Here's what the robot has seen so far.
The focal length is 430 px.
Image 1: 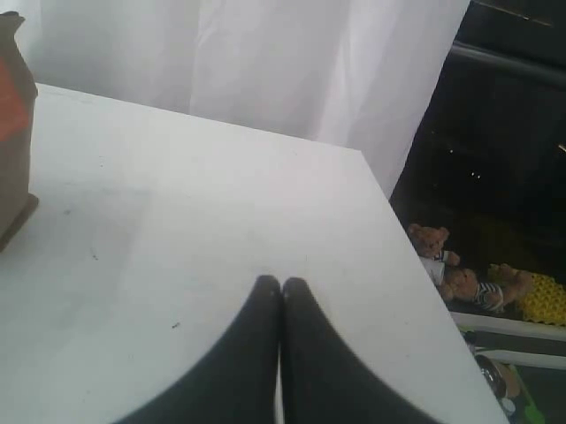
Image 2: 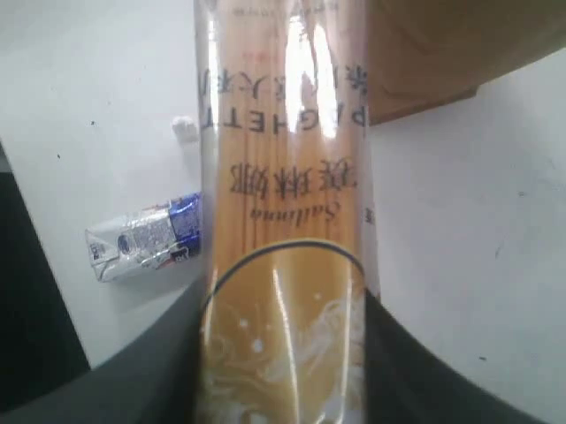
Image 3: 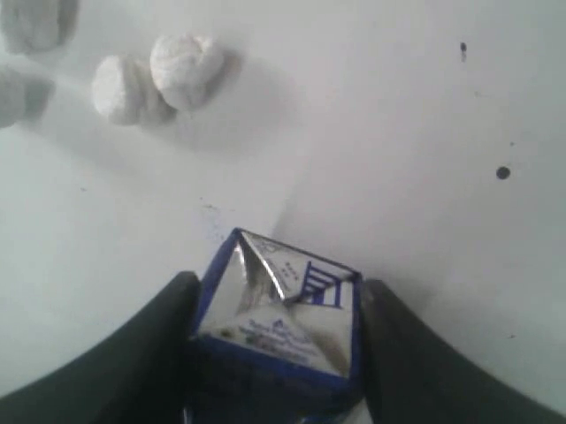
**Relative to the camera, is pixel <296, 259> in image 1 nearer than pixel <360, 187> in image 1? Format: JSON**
{"answer": true}

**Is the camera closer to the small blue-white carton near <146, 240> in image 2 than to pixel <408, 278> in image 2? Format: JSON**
{"answer": true}

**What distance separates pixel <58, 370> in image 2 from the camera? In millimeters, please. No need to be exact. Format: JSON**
{"answer_mm": 378}

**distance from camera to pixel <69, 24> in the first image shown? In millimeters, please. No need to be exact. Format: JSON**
{"answer_mm": 700}

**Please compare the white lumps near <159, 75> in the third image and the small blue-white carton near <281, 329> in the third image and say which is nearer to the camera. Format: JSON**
{"answer": "small blue-white carton"}

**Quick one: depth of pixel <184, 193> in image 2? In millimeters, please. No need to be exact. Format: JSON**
{"answer_mm": 413}

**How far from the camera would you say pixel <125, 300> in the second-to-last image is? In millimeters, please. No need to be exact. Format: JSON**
{"answer_mm": 387}

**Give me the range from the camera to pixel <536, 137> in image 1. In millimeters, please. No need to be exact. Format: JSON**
{"answer_mm": 1864}

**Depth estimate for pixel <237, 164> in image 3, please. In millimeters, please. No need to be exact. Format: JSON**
{"answer_mm": 149}

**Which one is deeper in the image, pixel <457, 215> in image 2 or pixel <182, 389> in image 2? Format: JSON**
{"answer": "pixel <457, 215> in image 2"}

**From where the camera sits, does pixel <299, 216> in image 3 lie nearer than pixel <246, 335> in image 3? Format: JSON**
{"answer": false}

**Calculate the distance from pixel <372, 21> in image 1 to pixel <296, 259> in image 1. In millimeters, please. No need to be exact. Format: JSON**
{"answer_mm": 465}

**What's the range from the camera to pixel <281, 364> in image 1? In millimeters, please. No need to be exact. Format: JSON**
{"answer_mm": 100}

